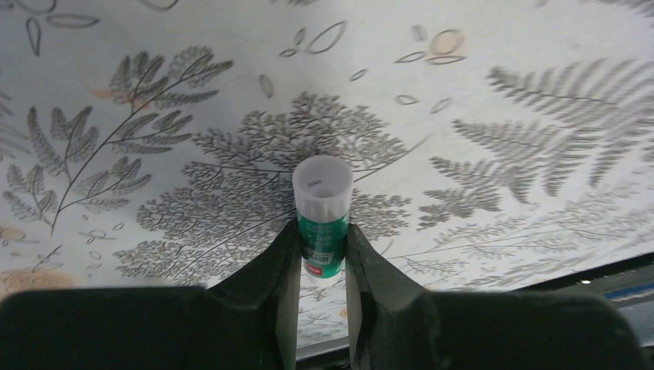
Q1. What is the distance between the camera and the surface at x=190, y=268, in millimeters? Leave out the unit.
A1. 171

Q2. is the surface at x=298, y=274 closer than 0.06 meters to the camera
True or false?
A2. false

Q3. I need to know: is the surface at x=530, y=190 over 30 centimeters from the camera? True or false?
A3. false

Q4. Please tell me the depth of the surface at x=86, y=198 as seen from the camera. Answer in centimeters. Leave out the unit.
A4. 11.9

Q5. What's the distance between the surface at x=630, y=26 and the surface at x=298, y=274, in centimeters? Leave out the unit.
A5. 13.0

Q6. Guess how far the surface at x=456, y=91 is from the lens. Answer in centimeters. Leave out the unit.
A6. 10.1

